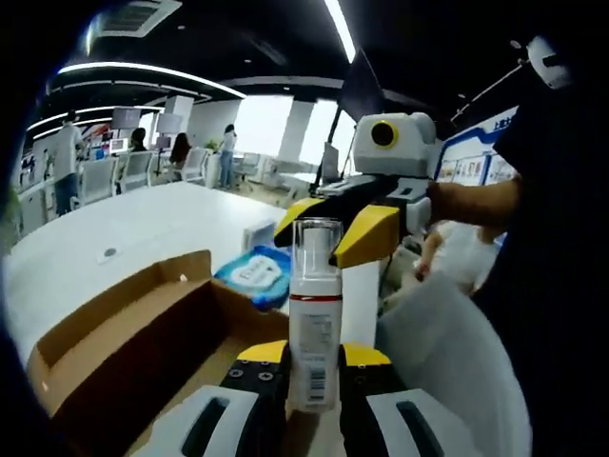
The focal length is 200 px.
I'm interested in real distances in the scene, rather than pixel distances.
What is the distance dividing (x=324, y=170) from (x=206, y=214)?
0.602 meters

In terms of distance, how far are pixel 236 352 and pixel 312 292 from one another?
21.0cm

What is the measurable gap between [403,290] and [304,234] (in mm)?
877

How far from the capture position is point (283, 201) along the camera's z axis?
3742 mm

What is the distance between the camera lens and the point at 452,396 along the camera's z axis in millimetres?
159

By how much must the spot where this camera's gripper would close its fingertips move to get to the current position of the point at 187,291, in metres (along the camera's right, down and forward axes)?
(-0.145, -0.002, 0.072)

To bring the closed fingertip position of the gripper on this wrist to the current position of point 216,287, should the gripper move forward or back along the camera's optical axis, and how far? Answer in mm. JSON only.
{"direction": "forward", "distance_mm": 97}

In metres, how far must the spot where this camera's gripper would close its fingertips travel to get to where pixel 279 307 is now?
0.232

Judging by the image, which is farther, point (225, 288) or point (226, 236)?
point (226, 236)

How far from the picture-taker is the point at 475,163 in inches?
74.88

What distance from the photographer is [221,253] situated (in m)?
0.446

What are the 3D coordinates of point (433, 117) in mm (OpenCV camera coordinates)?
(2350, -2627, 2841)

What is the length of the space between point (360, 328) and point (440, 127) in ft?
15.036

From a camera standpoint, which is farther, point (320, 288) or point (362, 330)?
point (362, 330)

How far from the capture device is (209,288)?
224mm

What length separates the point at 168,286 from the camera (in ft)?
0.808

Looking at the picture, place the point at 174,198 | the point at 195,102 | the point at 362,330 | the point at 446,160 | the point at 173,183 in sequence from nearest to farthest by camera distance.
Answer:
the point at 362,330 → the point at 174,198 → the point at 173,183 → the point at 446,160 → the point at 195,102

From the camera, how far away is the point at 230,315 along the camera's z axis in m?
0.235

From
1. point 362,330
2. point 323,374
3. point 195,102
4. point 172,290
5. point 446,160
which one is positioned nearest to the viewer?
point 323,374

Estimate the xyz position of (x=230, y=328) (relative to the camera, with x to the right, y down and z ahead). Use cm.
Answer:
(-11.7, 11.0, 24.8)

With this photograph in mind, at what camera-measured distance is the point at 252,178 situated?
14.127ft

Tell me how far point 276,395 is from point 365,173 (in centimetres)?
19.7

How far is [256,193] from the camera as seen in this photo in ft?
12.746

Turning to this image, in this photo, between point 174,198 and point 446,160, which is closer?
point 174,198

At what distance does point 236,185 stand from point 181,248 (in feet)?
14.115

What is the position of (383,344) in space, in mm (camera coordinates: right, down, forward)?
(124, 172, 325)

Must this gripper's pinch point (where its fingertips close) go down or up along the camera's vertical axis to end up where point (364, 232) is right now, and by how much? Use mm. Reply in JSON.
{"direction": "up", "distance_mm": 59}
